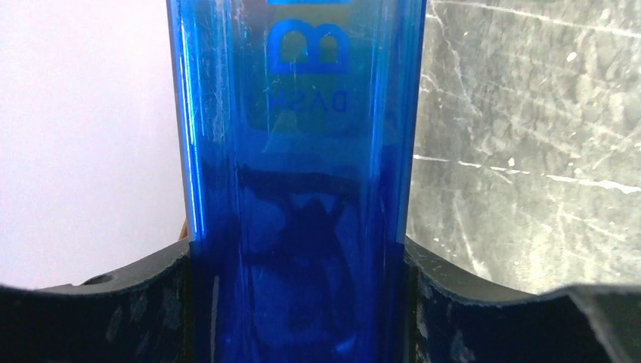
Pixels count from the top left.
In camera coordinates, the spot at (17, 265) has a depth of 20.2 inches.
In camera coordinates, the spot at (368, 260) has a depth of 4.3 inches.
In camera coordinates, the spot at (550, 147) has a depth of 12.6 inches.
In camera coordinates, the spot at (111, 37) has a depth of 20.3 inches.
